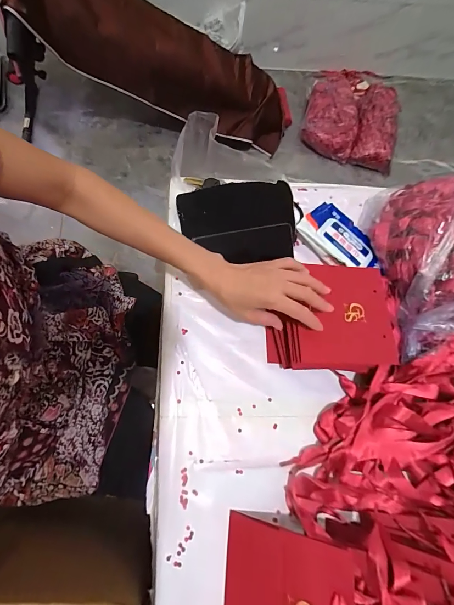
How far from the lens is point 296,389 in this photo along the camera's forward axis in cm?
49.3

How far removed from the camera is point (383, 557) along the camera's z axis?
397 mm

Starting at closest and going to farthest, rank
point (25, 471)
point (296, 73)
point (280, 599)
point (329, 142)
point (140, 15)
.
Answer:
point (280, 599), point (25, 471), point (140, 15), point (329, 142), point (296, 73)

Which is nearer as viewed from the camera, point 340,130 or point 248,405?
point 248,405

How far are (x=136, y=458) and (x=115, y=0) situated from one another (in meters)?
1.51

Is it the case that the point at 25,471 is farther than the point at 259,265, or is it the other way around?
the point at 25,471

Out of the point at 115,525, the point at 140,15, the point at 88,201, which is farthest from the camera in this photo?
the point at 140,15

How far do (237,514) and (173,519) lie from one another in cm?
8.1

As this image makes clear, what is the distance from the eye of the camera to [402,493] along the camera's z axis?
18.47 inches

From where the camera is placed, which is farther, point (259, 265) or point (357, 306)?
point (357, 306)

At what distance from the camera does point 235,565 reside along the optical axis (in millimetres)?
424

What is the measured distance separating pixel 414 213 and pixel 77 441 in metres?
0.65

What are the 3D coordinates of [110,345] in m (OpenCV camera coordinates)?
(-0.207, 0.070, 0.530)

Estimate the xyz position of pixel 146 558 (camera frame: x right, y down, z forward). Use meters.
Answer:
(-0.122, 0.363, 0.491)

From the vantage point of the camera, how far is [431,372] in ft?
1.57

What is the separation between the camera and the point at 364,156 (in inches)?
60.26

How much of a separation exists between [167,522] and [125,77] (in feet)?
4.65

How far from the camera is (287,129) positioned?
151.8 centimetres

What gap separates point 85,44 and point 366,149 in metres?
1.31

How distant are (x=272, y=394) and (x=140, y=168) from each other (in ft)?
4.26

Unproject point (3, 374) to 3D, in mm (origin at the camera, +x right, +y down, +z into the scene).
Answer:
(-216, 67, 282)

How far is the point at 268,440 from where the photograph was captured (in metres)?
0.47

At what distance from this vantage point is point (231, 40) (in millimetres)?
1507
